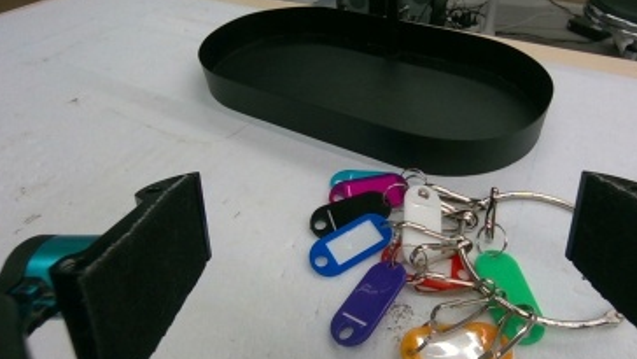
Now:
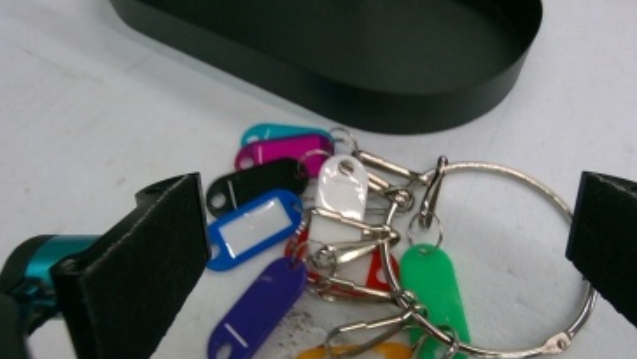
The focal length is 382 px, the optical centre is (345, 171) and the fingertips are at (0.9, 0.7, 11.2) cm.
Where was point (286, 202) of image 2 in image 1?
[376, 223]
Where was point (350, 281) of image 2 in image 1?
[441, 274]
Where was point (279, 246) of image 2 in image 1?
[375, 255]
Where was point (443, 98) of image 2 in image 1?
[489, 143]
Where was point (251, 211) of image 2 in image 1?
[348, 230]
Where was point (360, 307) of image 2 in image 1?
[449, 298]
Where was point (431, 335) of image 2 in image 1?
[512, 312]
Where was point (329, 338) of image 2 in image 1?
[433, 315]
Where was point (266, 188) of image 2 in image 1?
[359, 213]
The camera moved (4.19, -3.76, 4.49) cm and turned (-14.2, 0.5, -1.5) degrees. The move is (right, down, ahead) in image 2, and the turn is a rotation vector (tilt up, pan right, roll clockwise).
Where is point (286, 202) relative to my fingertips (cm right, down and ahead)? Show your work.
In image 1: (376, 223)
Lens distortion: small
Corrected for the turn = (376, 223) rotated by (14.2, -0.5, 1.5) degrees = (372, 129)
Shift in x = 372 − 286 = 86 px
Pixels from centre = 372 − 345 = 27 px
Depth = (focal length × move right − pixels from centre × move ahead) / shift = (382 × 4.19 − 27 × 4.49) / 86 = (1600.58 − 121.23) / 86 = 1479.35 / 86 = 17.2 cm
Right of the camera = (x − centre x) × depth / focal length = (286 − 345) × 17.2 / 382 = -2.7 cm
Down from the camera = (y − centre y) × depth / focal length = (202 − 171) × 17.2 / 382 = 1.4 cm
From the fingertips = (right, down, depth) − fingertips = (-2.7, 1.4, 17.2) − (0.9, 0.7, 11.2) = (-3.6, 0.7, 6.0) cm
Would the fingertips close on that exact spot? no
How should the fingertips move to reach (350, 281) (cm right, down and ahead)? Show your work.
In image 1: (441, 274)
Lens distortion: small
Corrected for the turn = (441, 274) rotated by (14.2, -0.5, 1.5) degrees = (433, 179)
Shift in y = 179 − 281 = -102 px
Pixels from centre = 179 − 171 = 8 px
Depth = (focal length × move down − pixels from centre × move ahead) / shift = (382 × (-3.76) − 8 × 4.49) / (-102) = (-1436.32 − 35.92) / (-102) = -1472.24 / (-102) = 14.4 cm
Right of the camera = (x − centre x) × depth / focal length = (350 − 345) × 14.4 / 382 = 0.2 cm
Down from the camera = (y − centre y) × depth / focal length = (281 − 171) × 14.4 / 382 = 4.1 cm
From the fingertips = (right, down, depth) − fingertips = (0.2, 4.1, 14.4) − (0.9, 0.7, 11.2) = (-0.7, 3.4, 3.2) cm
Would the fingertips close on that exact spot? no
